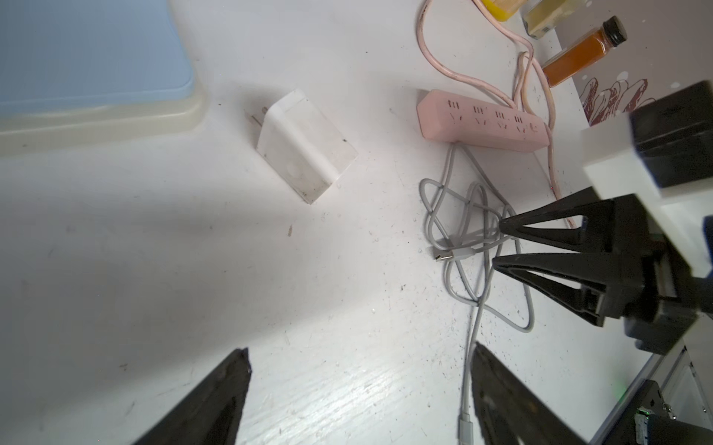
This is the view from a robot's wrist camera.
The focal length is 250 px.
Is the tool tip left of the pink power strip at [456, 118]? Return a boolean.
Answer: true
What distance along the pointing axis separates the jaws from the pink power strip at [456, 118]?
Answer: The pink power strip at [456, 118] is 22.6 cm ahead.
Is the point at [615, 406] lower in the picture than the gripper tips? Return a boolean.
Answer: True.
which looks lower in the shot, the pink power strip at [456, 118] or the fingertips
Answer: In the shot, the fingertips appear lower than the pink power strip at [456, 118].
